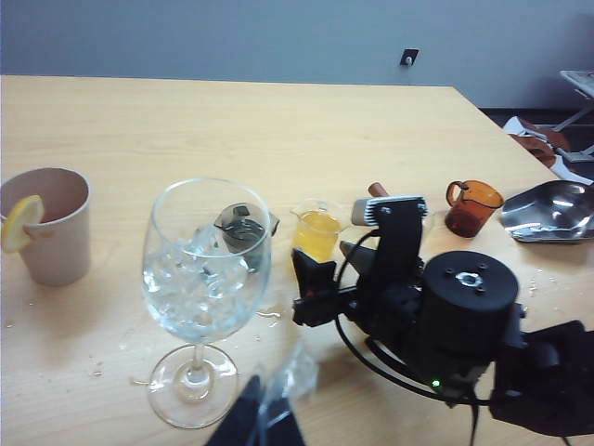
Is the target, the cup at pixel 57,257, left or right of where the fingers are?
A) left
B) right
A)
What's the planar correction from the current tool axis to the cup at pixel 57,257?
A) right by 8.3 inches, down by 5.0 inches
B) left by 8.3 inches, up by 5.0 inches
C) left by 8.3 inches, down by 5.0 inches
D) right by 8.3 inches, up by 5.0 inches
C)
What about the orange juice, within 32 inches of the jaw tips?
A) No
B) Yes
B)
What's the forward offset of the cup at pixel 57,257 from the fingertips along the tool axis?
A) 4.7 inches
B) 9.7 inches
B)
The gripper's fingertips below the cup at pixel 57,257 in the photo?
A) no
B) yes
B)
